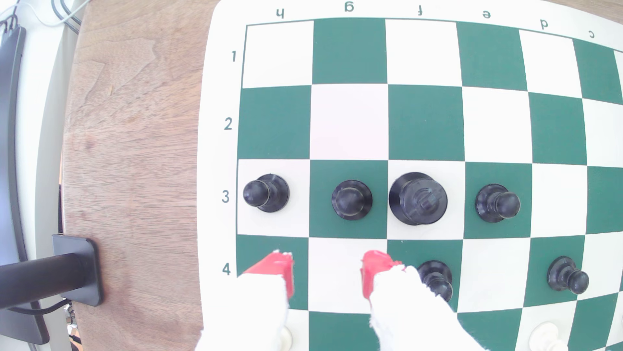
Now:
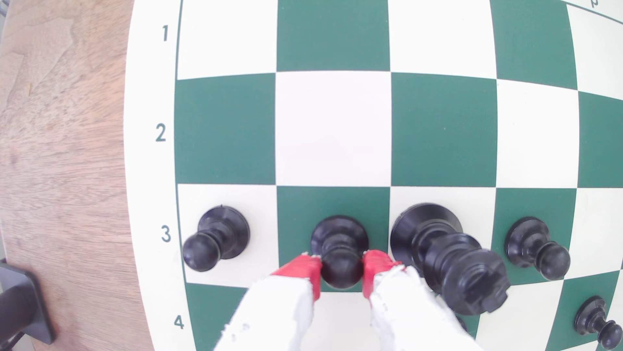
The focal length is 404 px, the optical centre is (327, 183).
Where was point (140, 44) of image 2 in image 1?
[214, 62]
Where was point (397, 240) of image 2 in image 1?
[393, 197]
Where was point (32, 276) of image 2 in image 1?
[93, 242]
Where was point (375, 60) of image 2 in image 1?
[379, 76]
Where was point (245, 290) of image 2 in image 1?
[281, 237]
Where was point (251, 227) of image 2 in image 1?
[290, 189]
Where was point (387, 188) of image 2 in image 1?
[386, 161]
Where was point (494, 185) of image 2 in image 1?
[463, 160]
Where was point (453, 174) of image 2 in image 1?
[432, 151]
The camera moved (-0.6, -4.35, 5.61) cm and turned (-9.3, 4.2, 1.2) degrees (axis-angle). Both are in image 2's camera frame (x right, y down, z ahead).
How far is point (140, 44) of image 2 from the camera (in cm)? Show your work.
In image 1: (214, 62)
Lens distortion: too large to triangulate
Depth ≈ 13.0 cm
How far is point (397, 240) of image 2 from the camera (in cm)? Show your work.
In image 1: (393, 197)
Lens distortion: small
Corrected for the turn = (393, 197) rotated by (9.3, -4.2, -1.2) degrees = (363, 130)
Disparity in y = 130 - 240 = -110 px
Pixels from centre = 130 - 183 = -53 px
Depth = (focal length * move down - pixels from centre * move ahead) / disparity = (404 * (-4.35) - (-53) * 5.61) / (-110) = (-1757.4 - (-297.33)) / (-110) = -1460.07 / (-110) = 13.3 cm
